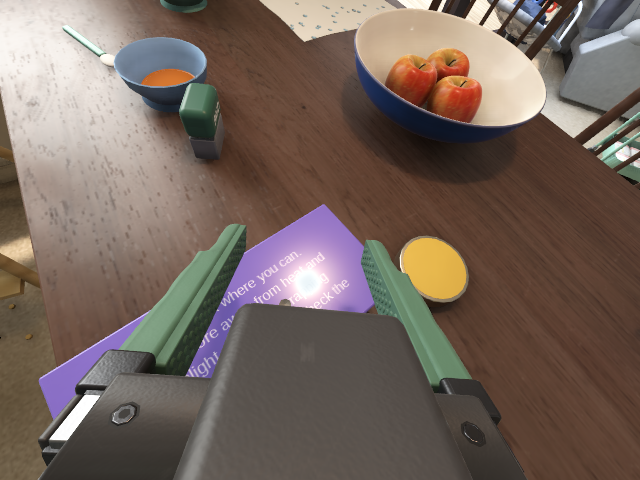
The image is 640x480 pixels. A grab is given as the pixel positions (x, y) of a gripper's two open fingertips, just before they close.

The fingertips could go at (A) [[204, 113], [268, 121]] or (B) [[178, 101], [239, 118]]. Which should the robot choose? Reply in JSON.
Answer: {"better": "B", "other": "finger_hits_object"}

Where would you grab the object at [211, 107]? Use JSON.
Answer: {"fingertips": [[172, 120], [235, 120]]}

